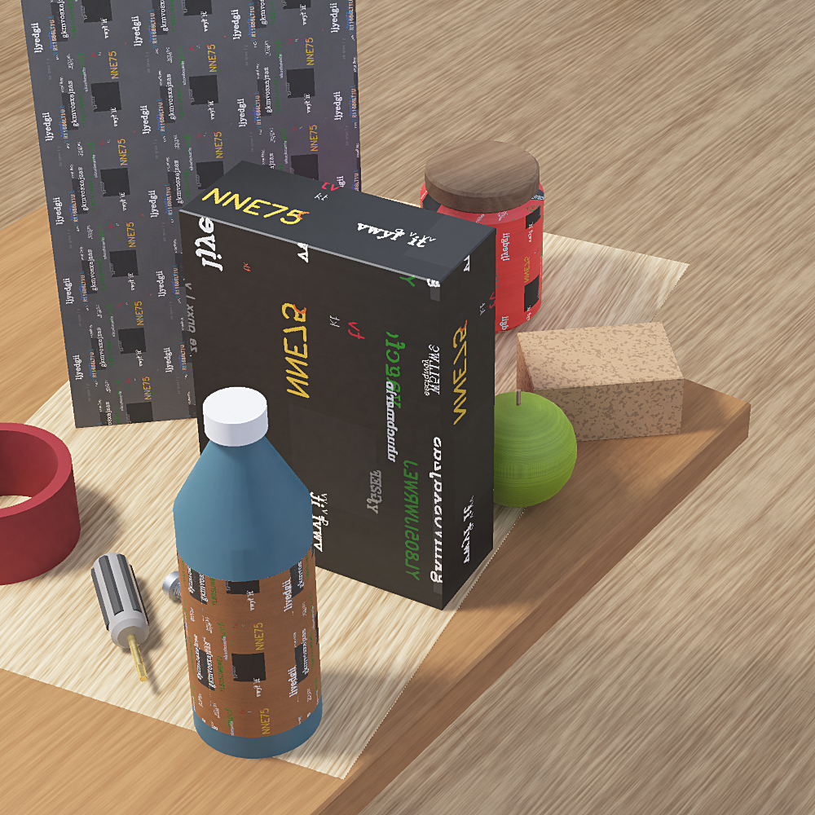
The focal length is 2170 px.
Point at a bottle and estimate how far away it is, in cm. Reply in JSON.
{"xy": [248, 587], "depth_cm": 104.5}
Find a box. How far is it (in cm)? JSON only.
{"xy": [605, 378], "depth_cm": 131.0}
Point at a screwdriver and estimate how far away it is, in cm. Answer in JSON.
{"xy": [121, 605], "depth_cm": 117.8}
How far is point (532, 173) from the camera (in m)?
1.386
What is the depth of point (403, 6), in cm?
345.7
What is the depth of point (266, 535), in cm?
103.3
